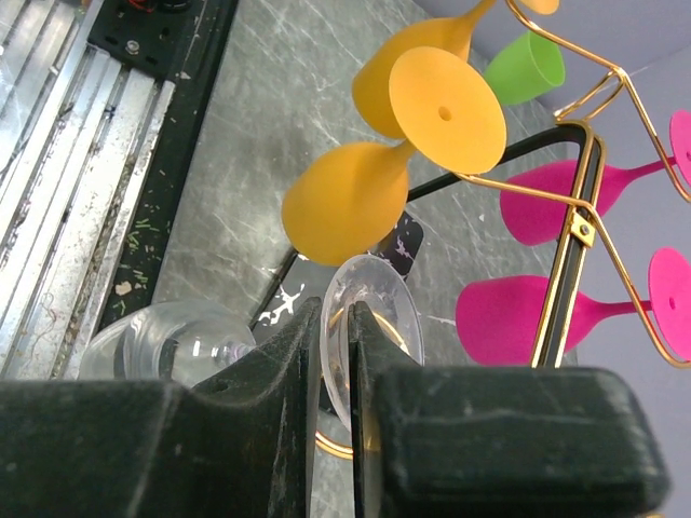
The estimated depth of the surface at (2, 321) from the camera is 311 millimetres.
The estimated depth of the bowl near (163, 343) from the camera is 371 millimetres.
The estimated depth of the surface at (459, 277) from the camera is 612 millimetres.
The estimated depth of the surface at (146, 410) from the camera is 35 millimetres.
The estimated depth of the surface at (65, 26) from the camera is 378 millimetres.
